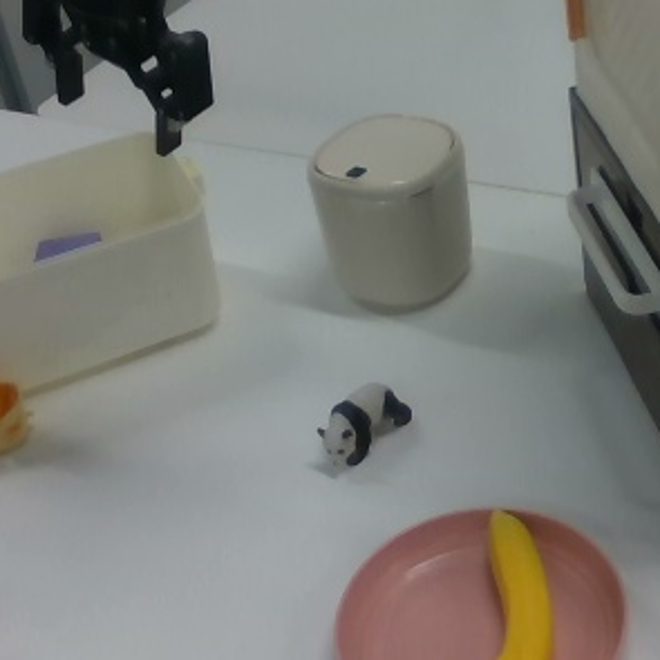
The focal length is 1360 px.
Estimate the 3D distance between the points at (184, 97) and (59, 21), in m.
0.14
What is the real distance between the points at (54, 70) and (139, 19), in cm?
12.0
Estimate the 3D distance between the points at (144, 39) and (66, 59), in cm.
9.9
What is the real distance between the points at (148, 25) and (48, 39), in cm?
10.9
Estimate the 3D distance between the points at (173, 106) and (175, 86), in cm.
2.5
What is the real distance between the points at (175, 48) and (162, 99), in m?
0.05
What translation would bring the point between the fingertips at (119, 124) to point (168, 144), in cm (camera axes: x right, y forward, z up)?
4.2, -2.9, -1.7
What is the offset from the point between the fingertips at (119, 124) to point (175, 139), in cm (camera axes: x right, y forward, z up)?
4.7, -3.0, -1.4
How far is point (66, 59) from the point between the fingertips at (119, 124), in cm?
6.0
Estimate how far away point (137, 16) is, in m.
0.91
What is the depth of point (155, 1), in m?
0.91
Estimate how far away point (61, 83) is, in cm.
99.7
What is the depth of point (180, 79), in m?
0.92
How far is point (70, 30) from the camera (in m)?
0.95
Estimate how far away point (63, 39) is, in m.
0.96
